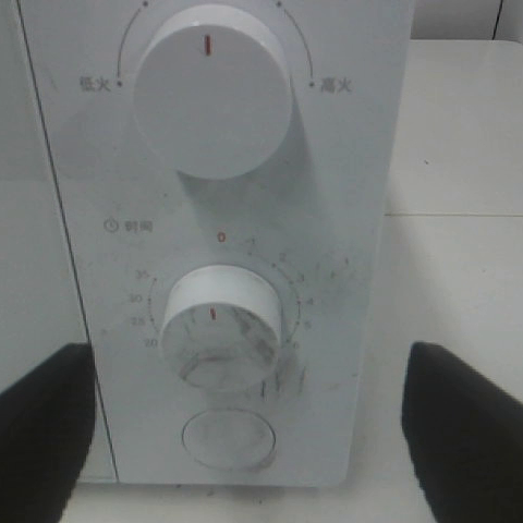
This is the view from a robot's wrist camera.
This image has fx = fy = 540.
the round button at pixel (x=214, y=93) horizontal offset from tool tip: 0.8 cm to the left
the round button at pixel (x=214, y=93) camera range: 12.1 cm
